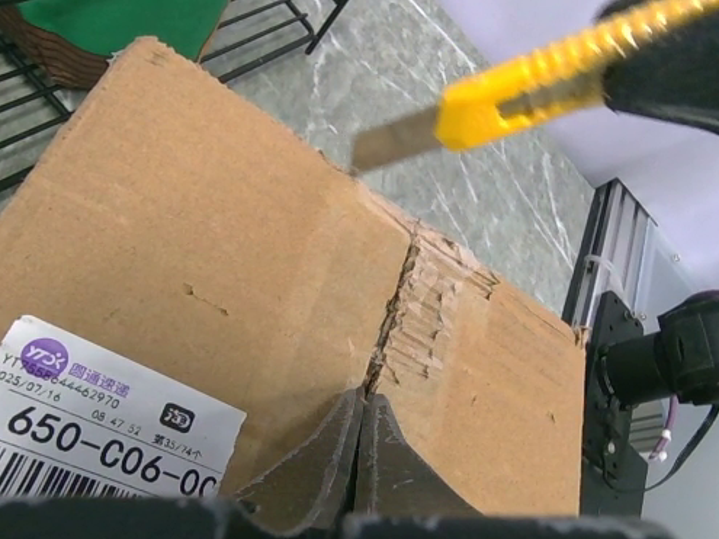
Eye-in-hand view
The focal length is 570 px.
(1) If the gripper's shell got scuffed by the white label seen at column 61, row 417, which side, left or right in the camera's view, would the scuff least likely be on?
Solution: right
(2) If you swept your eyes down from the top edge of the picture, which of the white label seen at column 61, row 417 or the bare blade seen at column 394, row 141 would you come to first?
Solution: the bare blade
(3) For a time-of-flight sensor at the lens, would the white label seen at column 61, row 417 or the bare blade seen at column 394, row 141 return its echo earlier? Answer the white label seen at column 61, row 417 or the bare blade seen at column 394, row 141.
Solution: the white label
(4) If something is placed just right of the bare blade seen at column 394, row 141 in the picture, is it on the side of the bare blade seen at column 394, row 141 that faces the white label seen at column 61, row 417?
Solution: no
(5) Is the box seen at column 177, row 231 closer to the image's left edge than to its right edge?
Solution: yes
